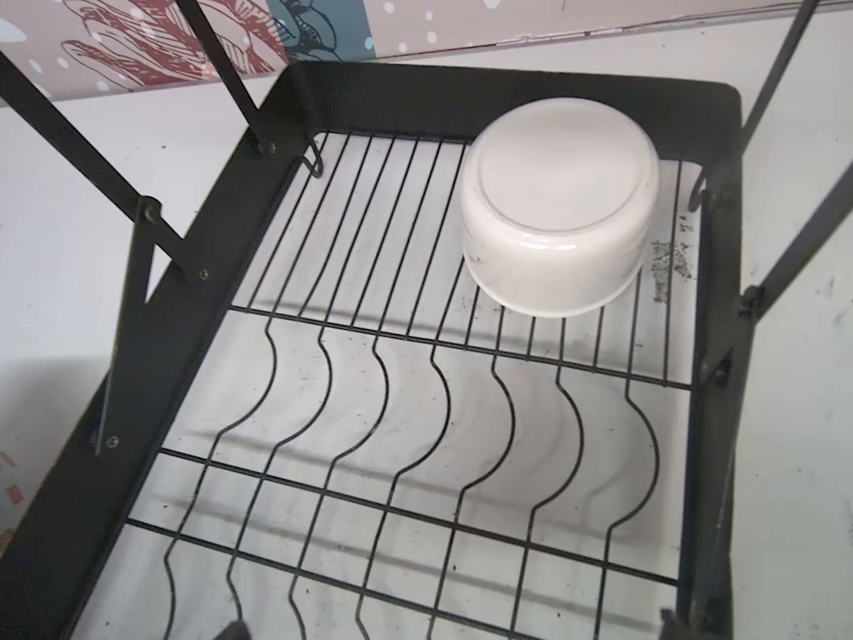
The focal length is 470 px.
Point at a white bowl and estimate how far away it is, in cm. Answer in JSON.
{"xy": [558, 206], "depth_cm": 22.6}
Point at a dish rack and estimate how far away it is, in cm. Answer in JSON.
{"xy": [512, 86], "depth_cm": 28.7}
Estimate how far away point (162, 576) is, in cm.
25.3
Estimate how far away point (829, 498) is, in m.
0.23
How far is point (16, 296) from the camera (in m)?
0.36
